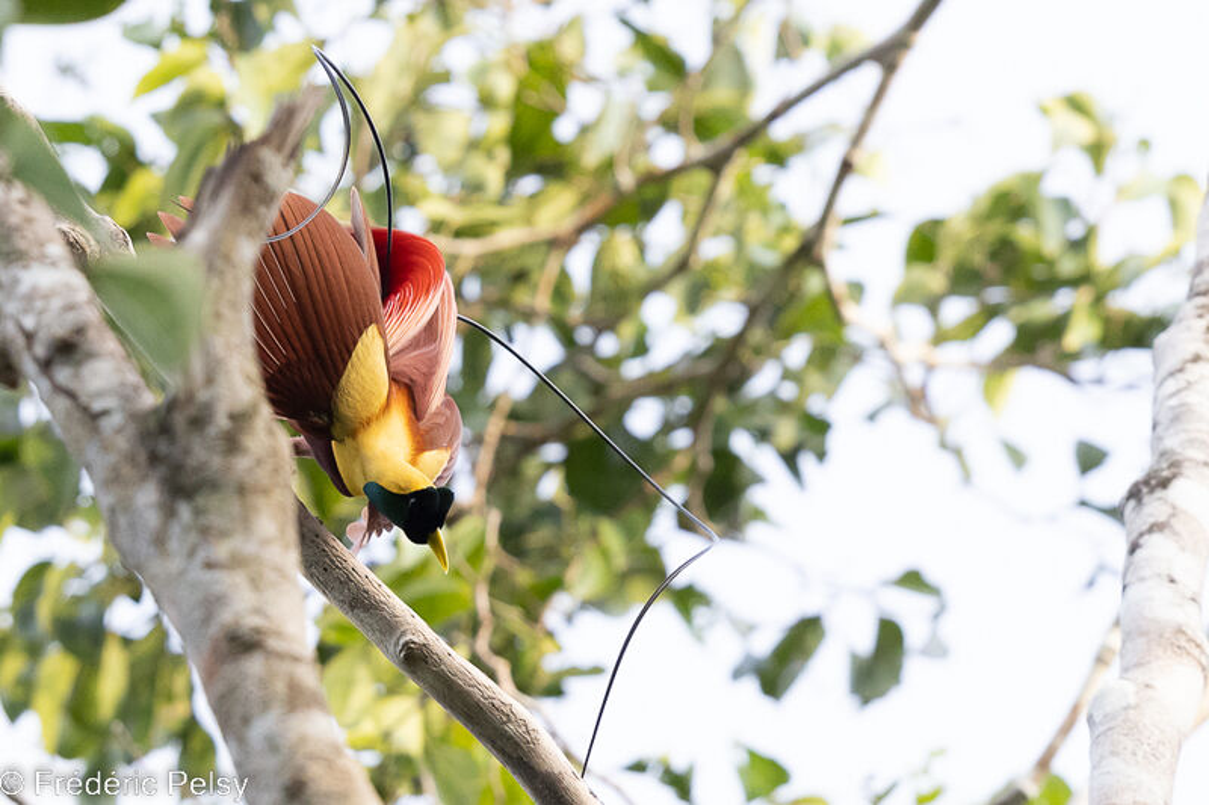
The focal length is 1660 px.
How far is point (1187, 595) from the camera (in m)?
0.95
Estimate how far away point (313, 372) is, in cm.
82.3
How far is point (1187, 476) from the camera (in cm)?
101.7
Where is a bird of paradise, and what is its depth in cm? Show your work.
Location: (378, 363)
Edges: (281, 206), (596, 737)
Size in pixels = √((596 − 281)² + (737 − 206)²) = 617 px
Actual size ≈ 31.2 cm
Distance = focal length × actual size / size in pixels = 1660 × 31.2 / 617 = 83.9 cm
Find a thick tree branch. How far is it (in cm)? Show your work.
Location: (440, 669)
Edges: (298, 524), (594, 802)
Size in pixels = √((594 − 298)² + (802 − 524)²) = 406 px
Actual size ≈ 19.9 cm
Distance = focal length × actual size / size in pixels = 1660 × 19.9 / 406 = 81.4 cm
